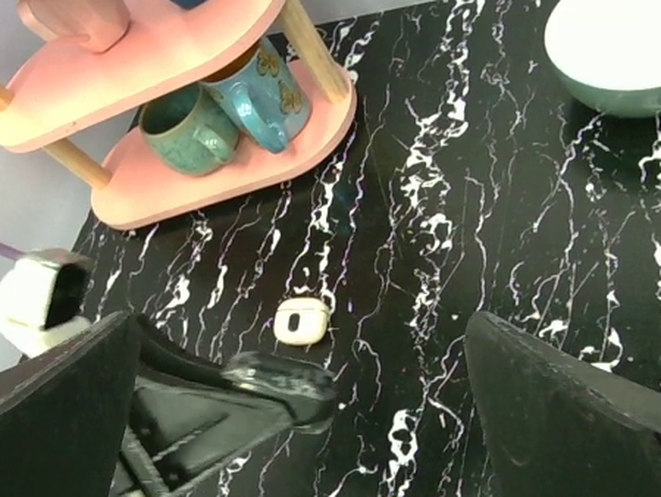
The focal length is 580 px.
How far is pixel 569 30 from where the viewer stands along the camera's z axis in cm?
52.0

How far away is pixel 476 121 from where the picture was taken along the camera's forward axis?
1.962 ft

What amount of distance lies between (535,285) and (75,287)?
0.356 metres

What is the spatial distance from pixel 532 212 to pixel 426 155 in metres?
0.133

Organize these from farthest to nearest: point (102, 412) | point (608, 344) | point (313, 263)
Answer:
point (313, 263), point (608, 344), point (102, 412)

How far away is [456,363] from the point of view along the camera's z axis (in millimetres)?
484

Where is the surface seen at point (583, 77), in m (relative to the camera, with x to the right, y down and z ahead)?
(0.209, -0.142, 0.484)

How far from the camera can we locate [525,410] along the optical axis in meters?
0.111

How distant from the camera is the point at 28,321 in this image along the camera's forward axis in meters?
0.313

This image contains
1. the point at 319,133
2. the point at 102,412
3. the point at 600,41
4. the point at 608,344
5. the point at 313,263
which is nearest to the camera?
the point at 102,412

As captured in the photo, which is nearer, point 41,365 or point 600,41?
point 41,365

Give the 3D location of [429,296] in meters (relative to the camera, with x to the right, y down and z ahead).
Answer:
(0.089, 0.043, 0.524)

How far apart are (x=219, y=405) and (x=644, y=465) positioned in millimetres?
267

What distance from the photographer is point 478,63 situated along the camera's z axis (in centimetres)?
63.5

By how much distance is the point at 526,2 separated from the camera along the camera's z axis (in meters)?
0.648

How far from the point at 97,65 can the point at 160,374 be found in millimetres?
418

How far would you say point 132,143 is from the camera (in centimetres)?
80.4

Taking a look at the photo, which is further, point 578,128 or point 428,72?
point 428,72

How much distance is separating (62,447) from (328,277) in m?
0.483

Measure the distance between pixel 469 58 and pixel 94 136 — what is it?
0.546m

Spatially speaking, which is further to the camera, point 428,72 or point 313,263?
point 428,72

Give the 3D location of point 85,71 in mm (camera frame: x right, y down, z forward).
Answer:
(-265, -192, 610)

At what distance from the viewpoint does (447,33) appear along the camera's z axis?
67.9cm
